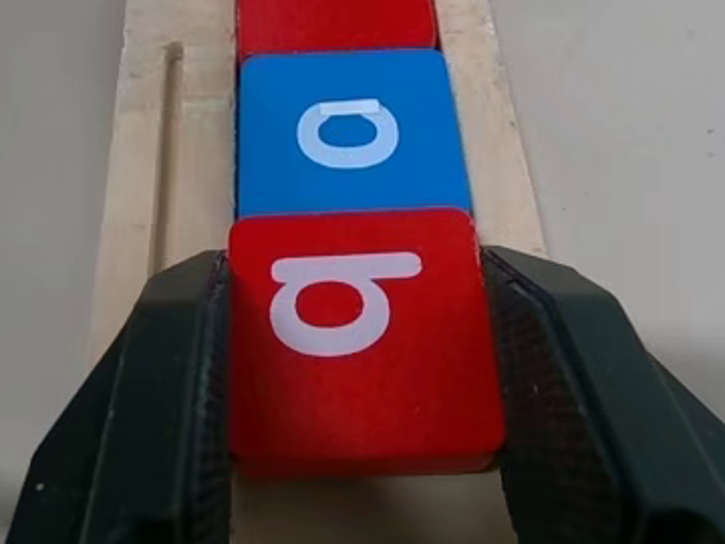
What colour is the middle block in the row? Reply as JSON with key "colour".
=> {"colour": "blue"}
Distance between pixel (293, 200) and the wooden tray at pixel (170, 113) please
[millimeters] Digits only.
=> 30
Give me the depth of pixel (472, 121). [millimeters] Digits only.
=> 121
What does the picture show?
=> A dark gripper is around a red block with a white letter-like shape, next to a blue block and another red one in a row on a pale wooden holder.
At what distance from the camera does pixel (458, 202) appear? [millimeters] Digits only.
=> 102
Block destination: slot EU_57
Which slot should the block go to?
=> Slot EU_57
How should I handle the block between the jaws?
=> Grip it evenly by its two sides and keep it level so it doesn't bump the neighbouring block.
